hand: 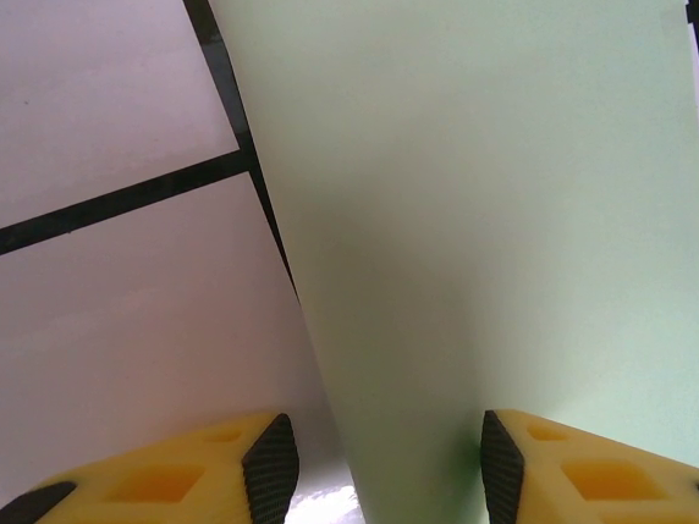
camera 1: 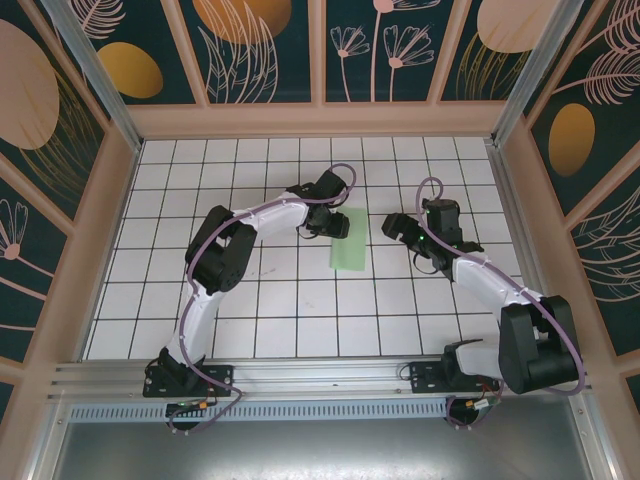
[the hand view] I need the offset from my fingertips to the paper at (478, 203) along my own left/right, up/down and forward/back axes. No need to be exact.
2 centimeters to the right; 4 centimeters up; 2 centimeters forward.
